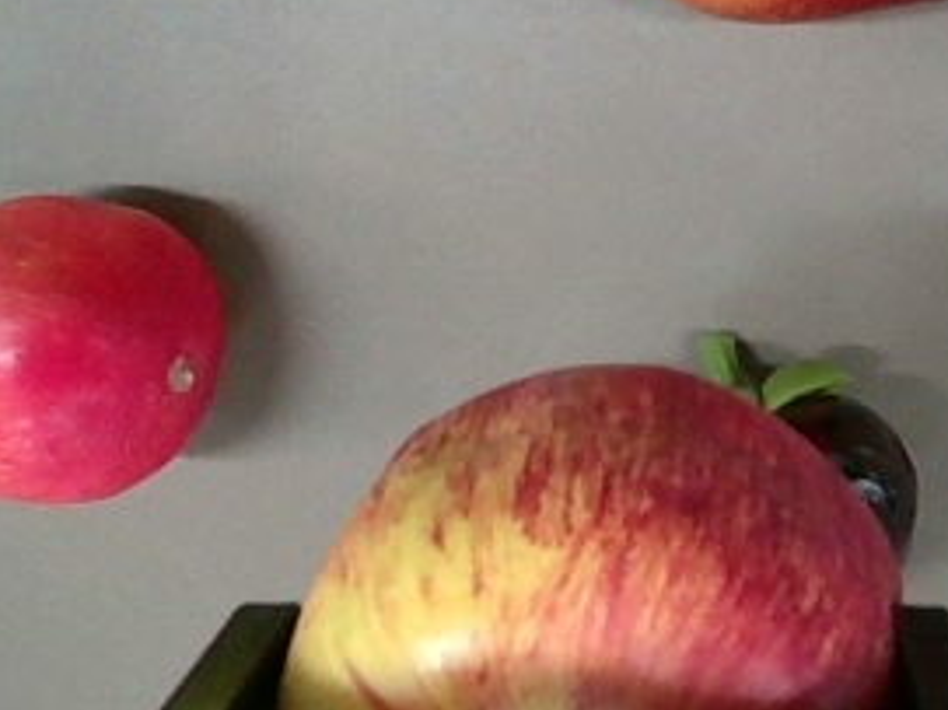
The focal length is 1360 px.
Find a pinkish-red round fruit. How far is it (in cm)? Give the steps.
Pixel: (47, 355)
Endpoints: (48, 197), (48, 501)
Span in the image = 501 - 197 = 304 px
Real span: about 7.4 cm
Distance = focal length * real span / span in the image = 1360 * 7.4 / 304 = 33.1 cm
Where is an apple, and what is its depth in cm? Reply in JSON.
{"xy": [582, 708], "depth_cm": 12.8}
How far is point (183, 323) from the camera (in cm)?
33.0
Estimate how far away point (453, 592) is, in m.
0.13
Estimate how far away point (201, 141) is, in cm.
36.5
